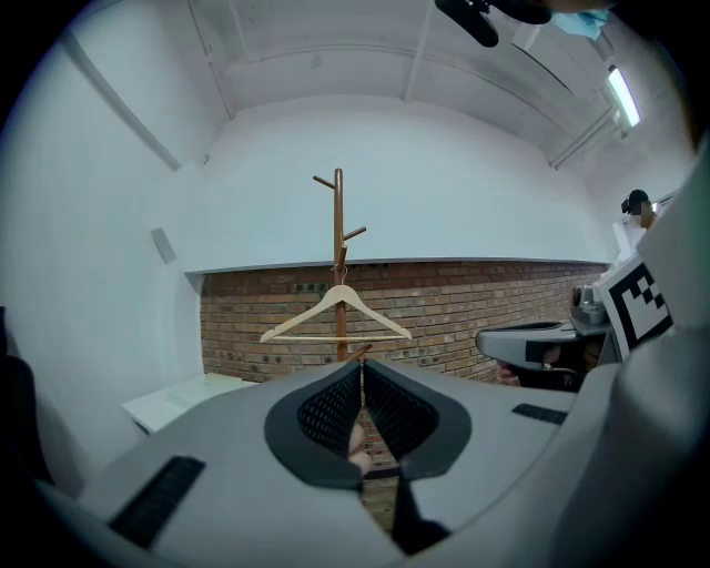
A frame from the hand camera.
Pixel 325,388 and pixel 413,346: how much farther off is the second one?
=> 0.804 metres, approximately.
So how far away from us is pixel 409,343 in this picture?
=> Approximately 0.879 metres.
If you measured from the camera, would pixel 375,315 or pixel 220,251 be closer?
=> Pixel 375,315.
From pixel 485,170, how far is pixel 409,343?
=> Straight line: 1.382 metres.
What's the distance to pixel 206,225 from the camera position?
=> It's about 0.809 metres away.
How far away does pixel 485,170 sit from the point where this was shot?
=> Depth: 0.954 metres.
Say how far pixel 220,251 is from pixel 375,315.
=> 0.925 metres or so.
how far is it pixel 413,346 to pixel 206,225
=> Close to 1.440 metres.
